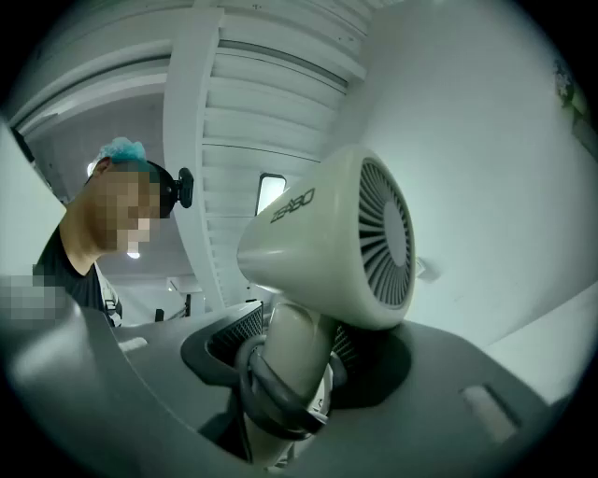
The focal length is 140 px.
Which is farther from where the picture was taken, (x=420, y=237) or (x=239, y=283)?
(x=239, y=283)

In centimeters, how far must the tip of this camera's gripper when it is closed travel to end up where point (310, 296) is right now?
5.2

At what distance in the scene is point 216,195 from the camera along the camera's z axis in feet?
3.866

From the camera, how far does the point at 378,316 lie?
5.2 cm

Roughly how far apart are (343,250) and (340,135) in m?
1.331

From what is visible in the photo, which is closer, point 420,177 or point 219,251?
point 420,177

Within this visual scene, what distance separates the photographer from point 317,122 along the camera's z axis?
103.6cm

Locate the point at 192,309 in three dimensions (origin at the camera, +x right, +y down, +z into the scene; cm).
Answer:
(-396.2, 273.2, 417.6)

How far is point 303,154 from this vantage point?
1220 millimetres

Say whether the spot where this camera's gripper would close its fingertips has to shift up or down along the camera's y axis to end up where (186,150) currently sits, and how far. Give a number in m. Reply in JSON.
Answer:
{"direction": "up", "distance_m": 0.610}

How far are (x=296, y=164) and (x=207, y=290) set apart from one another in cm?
213.4

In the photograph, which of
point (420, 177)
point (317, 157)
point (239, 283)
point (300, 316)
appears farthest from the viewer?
point (239, 283)

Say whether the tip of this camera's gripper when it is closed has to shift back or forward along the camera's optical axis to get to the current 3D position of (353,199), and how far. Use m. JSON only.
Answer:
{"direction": "back", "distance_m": 0.054}

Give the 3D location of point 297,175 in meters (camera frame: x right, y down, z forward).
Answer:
(-0.010, -0.617, 1.356)

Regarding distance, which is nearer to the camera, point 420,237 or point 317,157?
point 420,237

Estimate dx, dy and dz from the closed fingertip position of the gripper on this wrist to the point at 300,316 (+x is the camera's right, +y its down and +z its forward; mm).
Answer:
(8, -4, -27)

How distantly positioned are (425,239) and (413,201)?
208mm

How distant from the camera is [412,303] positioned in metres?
0.619

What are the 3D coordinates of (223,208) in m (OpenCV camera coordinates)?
(-0.746, -0.276, 1.303)

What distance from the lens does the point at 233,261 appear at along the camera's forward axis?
6.187ft

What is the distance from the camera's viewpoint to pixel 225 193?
120.9 cm

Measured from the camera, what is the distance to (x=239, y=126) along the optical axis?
2.868 ft

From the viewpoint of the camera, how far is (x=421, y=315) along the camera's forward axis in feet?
1.844

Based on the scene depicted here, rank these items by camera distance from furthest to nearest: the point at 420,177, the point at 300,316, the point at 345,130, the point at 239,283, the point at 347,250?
the point at 239,283 → the point at 345,130 → the point at 420,177 → the point at 300,316 → the point at 347,250

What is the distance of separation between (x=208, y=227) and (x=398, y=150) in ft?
5.692

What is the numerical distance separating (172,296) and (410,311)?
21.277 feet

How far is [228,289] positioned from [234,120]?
2.526 metres
